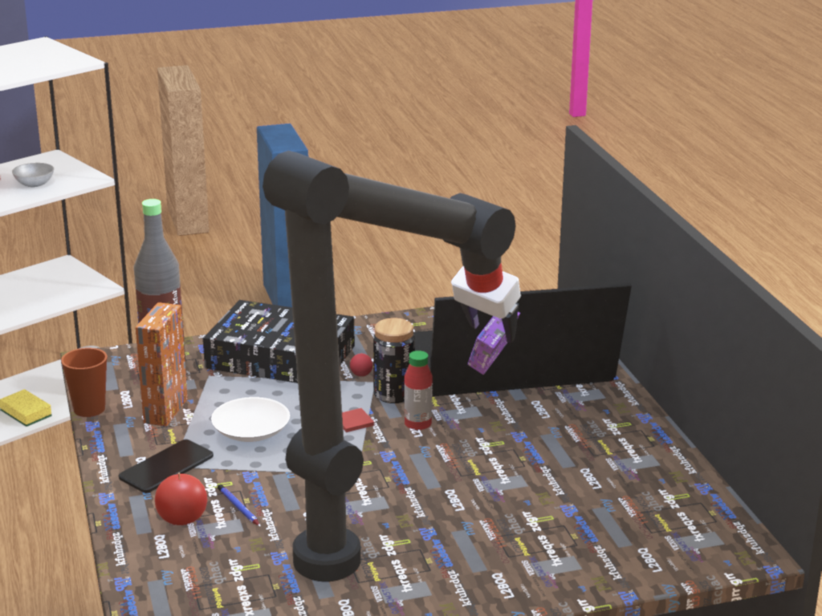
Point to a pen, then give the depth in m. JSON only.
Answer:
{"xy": [238, 504], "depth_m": 2.220}

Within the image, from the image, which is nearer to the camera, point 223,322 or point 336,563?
point 336,563

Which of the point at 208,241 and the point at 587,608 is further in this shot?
the point at 208,241

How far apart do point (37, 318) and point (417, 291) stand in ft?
3.95

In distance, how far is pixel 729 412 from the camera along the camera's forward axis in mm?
2259

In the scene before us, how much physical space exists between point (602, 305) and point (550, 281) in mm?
1923

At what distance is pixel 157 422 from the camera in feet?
8.00

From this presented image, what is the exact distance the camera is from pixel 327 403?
1958 millimetres

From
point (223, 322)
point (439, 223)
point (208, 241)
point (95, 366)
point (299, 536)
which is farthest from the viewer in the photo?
point (208, 241)

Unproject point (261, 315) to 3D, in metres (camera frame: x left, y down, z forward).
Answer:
(0.264, 0.013, 2.661)

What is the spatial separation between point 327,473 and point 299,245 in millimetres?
324

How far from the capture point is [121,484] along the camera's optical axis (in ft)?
7.49

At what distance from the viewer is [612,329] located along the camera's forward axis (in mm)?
2501

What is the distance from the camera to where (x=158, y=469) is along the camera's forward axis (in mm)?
2304

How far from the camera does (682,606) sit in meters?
2.06

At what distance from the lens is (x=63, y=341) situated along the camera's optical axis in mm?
4032

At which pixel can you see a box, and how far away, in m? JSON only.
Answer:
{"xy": [488, 345], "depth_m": 2.177}

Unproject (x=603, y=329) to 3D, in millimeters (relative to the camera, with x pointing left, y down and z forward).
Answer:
(-319, 35, 2498)

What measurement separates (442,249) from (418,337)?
1.90 m
